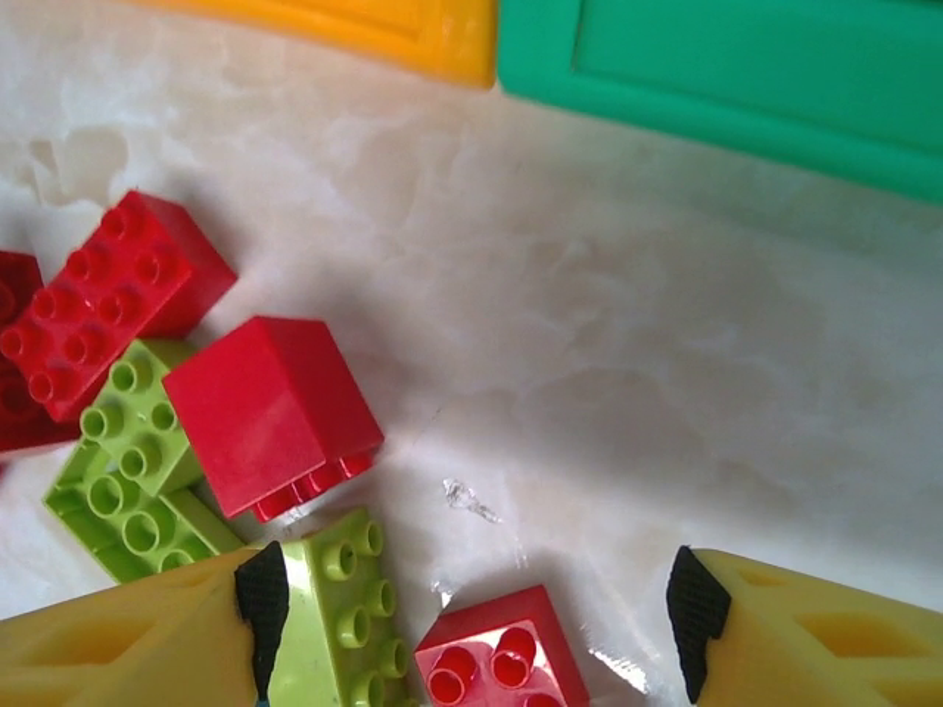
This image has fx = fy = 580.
Question: Tracing a straight line with your finger from the small red square brick at (501, 669) toward the lime green oblong brick at (338, 619), do you move left or right?
Answer: Left

Question: Seen from the camera, does reaching the small red square brick at (501, 669) from its left put the hand between the lime green oblong brick at (338, 619) and the small red square brick at (501, 669)?
Answer: Yes

